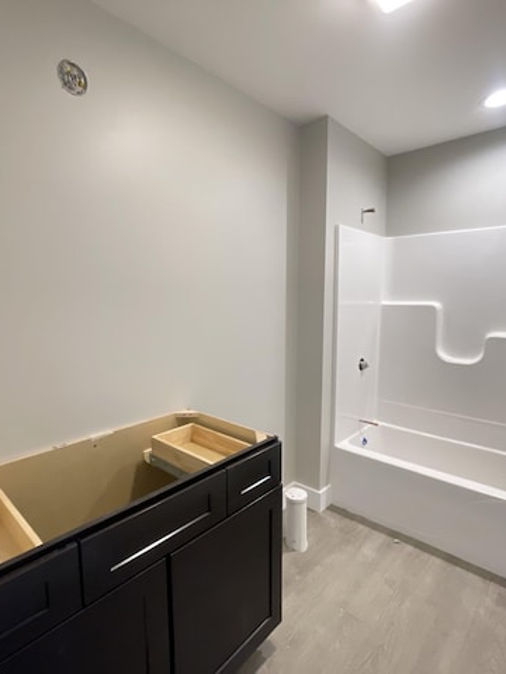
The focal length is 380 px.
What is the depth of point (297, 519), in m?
2.170
